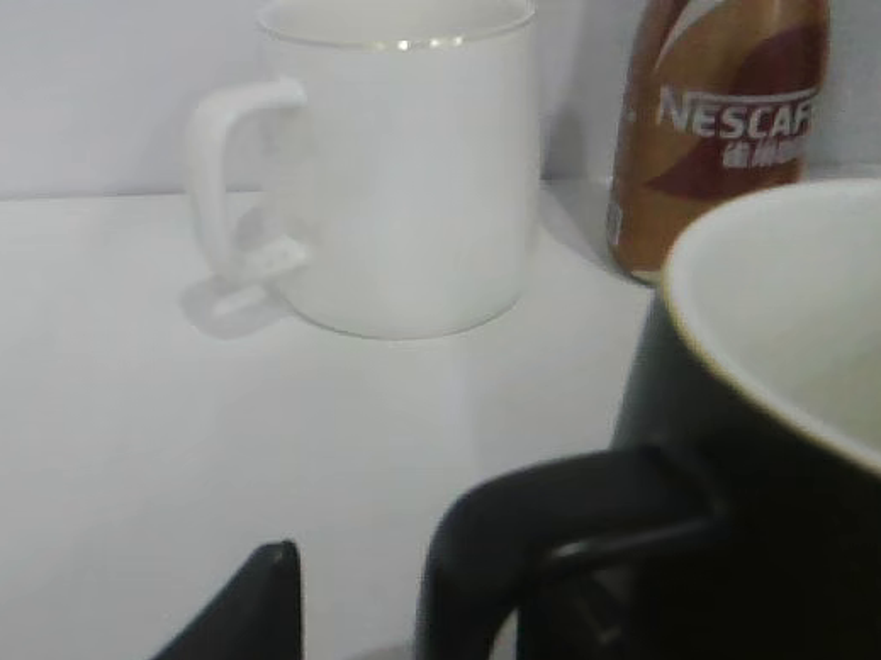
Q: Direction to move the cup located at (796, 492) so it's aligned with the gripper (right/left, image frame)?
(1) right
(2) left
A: 2
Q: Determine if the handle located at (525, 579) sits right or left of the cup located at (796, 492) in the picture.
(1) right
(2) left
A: 2
